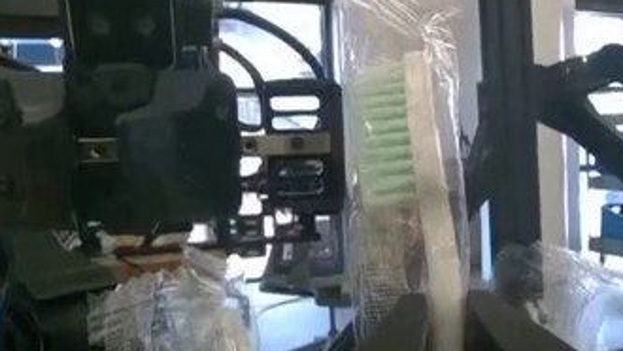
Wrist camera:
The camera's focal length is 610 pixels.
the surface at (412, 136) camera range = 119 mm
d(the wrapped green toothbrush at (401, 180), the surface at (612, 217)) = 4337 mm
distance between the surface at (412, 136) and the surface at (299, 336) = 3329 mm
farthest of the surface at (55, 172) and the wrapped green toothbrush at (401, 180) = The surface at (55, 172)
